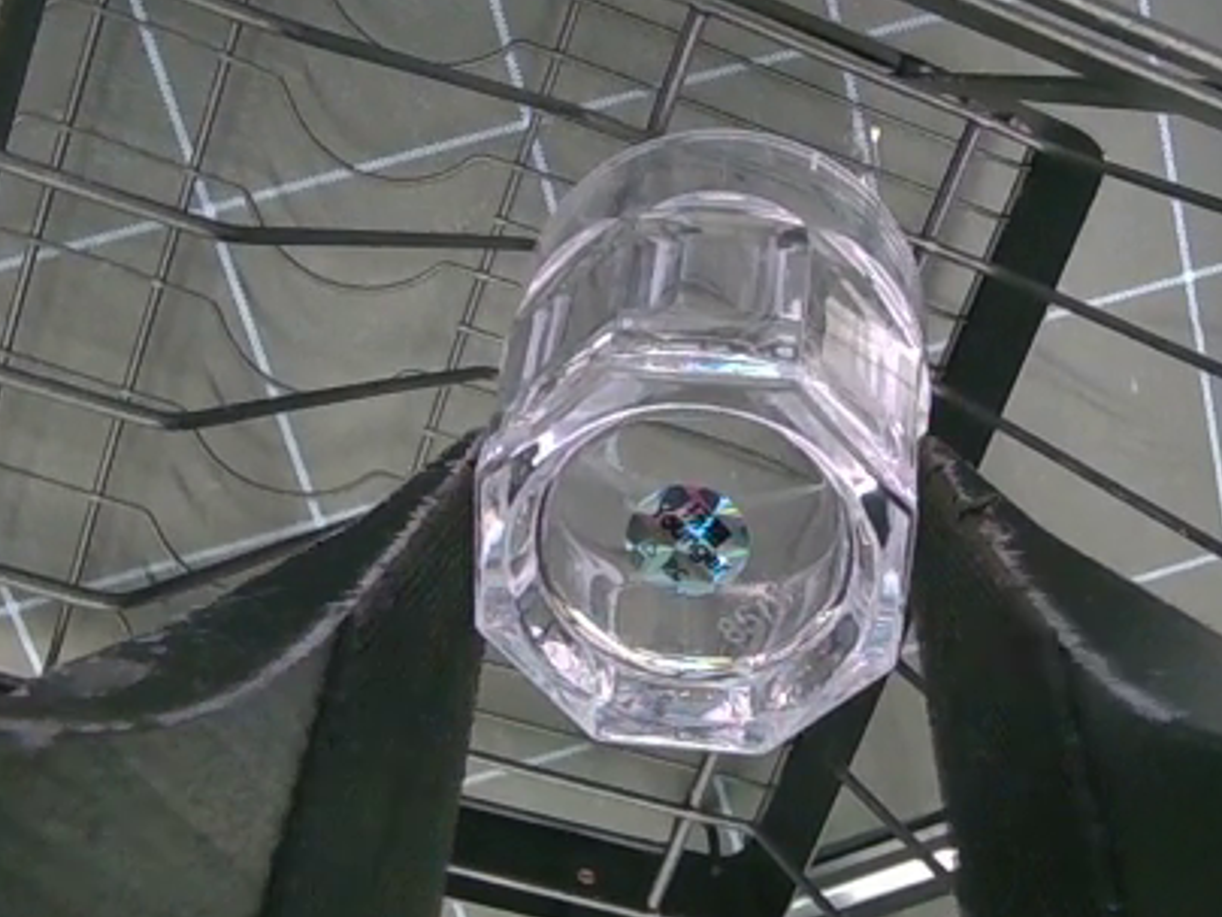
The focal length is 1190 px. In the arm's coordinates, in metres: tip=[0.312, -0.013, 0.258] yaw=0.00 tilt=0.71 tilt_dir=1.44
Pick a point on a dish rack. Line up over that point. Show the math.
Dish rack: at (58, 352)
Where the gripper would land: (702, 456)
Gap right in the picture ≈ -0.184 m
Gap up in the picture ≈ -0.033 m (measured in the arm's xy plane; from this camera angle, the point appears above the landing spot)
Picture right, in the arm's axes = (cos(yaw), sin(yaw)) = (cos(0.00), sin(0.00)) = (1.000, 0.000)
Picture up, in the arm's axes = (-sin(yaw), cos(yaw)) = (0.000, 1.000)
Move = gap right * picture right + gap up * picture up = -0.184 * (1.000, 0.000) + (-0.033) * (0.000, 1.000) = (-0.184, -0.033) m
Target = tip + move = (0.312, -0.013) + (-0.184, -0.033) = (0.128, -0.046) m
Length of the move = sqrt((-0.184)^2 + (-0.033)^2) = 0.187 m
Lined up to begin with (within 0.02 m)? 0.187 >= 0.02, so no
